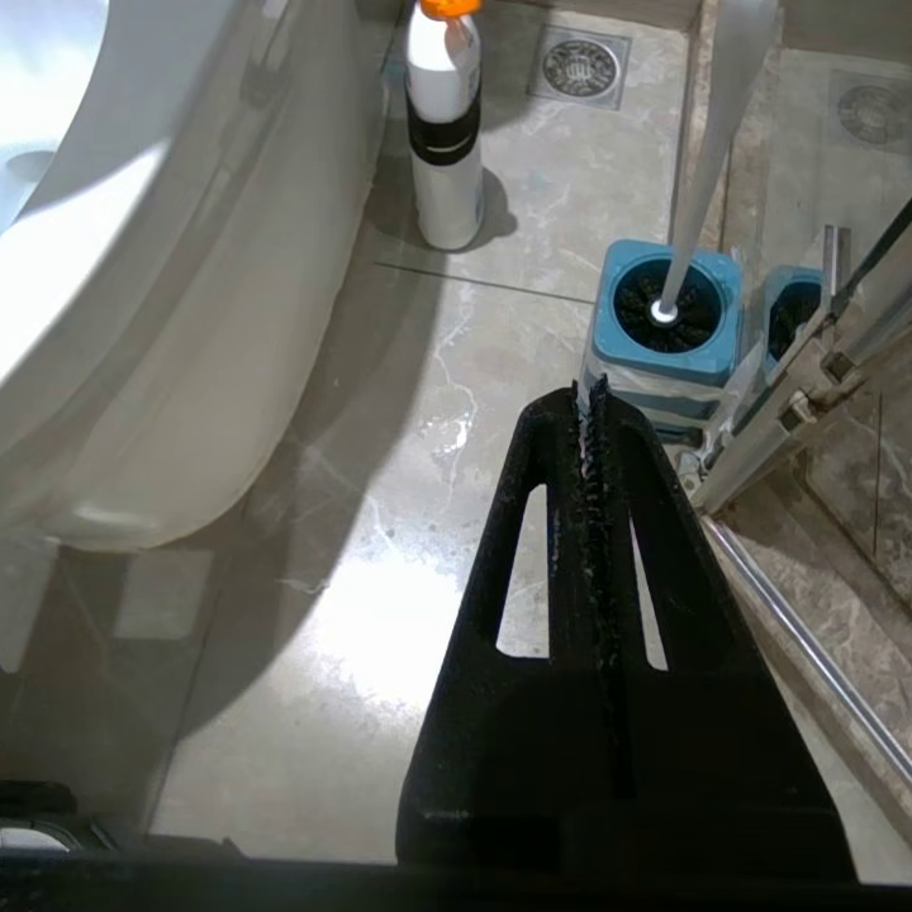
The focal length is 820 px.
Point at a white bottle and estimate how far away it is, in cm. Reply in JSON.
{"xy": [445, 128], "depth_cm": 61.7}
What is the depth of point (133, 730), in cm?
61.9
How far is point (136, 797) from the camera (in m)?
0.602
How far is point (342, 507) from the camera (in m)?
0.682
